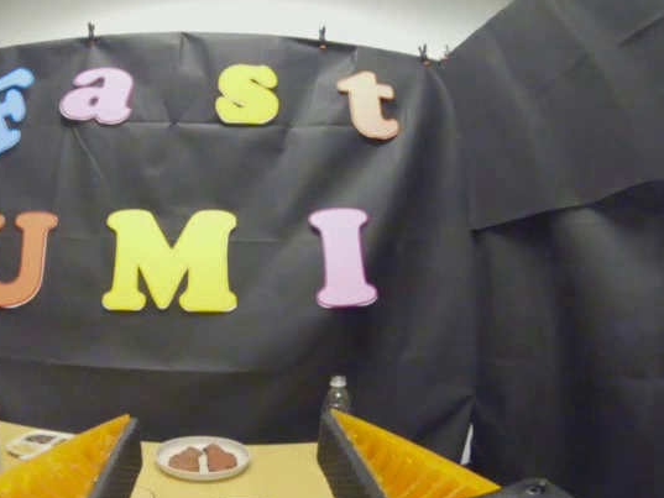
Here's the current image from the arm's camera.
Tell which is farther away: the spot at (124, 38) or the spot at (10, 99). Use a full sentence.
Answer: Measured from the camera, the farther of the spot at (124, 38) and the spot at (10, 99) is the spot at (124, 38).
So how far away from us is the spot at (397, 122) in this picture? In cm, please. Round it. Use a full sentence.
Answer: The spot at (397, 122) lies at roughly 122 centimeters from the camera.
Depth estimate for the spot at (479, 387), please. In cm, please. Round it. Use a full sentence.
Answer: In camera coordinates, the spot at (479, 387) has a depth of 107 centimeters.
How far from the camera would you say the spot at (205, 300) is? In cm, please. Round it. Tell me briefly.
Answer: The scene depth at the spot at (205, 300) is 97 centimeters.
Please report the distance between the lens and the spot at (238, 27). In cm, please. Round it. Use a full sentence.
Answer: From where the picture was taken, the spot at (238, 27) is about 119 centimeters away.
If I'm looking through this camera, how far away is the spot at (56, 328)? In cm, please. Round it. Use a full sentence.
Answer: The camera's distance to the spot at (56, 328) comes out to 81 centimeters.
